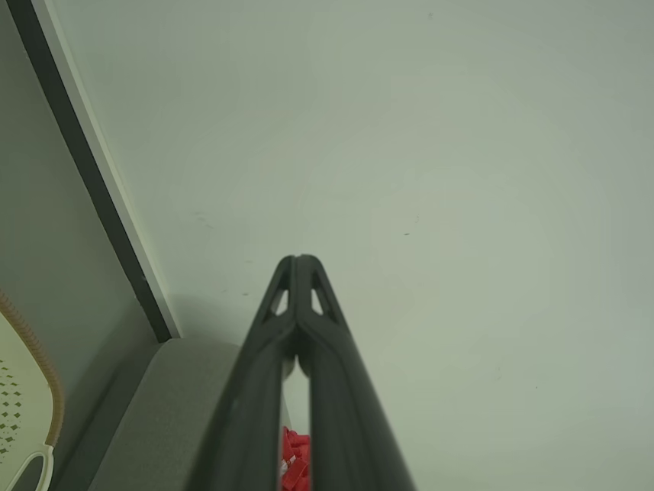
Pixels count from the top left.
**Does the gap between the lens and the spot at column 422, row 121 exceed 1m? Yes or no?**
no

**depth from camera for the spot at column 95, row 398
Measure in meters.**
0.660m

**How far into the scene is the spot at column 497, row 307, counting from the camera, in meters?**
0.760m

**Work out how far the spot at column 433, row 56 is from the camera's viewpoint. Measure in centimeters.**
54.1cm

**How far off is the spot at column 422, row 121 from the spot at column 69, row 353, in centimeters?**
72.2cm

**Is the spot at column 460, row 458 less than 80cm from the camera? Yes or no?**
no

